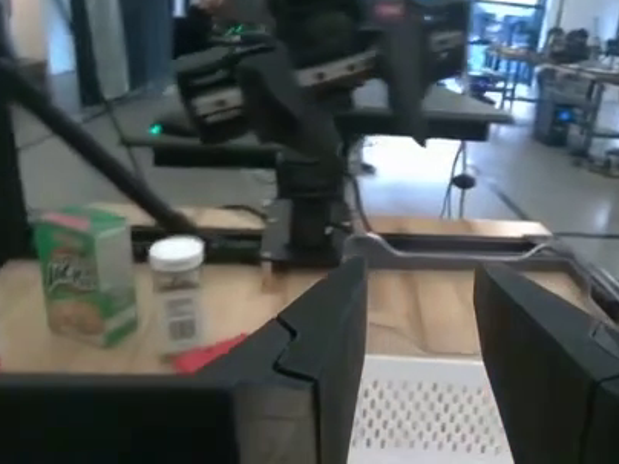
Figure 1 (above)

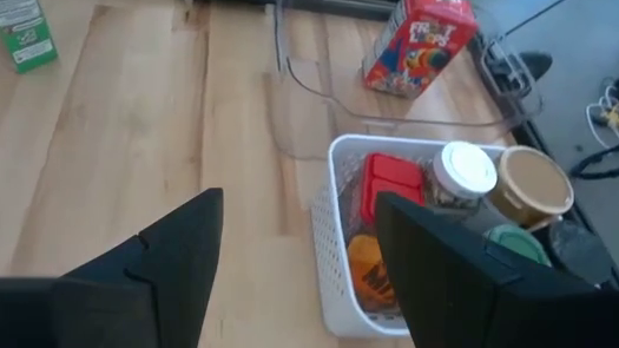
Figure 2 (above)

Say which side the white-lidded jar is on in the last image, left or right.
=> right
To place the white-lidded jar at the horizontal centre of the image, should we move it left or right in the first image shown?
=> right
